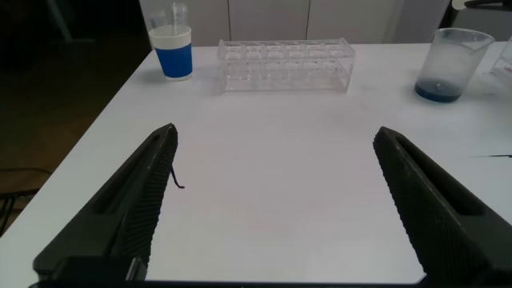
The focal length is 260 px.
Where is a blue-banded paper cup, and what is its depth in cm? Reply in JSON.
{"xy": [171, 43], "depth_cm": 47.1}
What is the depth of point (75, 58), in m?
2.516
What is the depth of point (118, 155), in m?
0.361
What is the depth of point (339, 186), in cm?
31.3
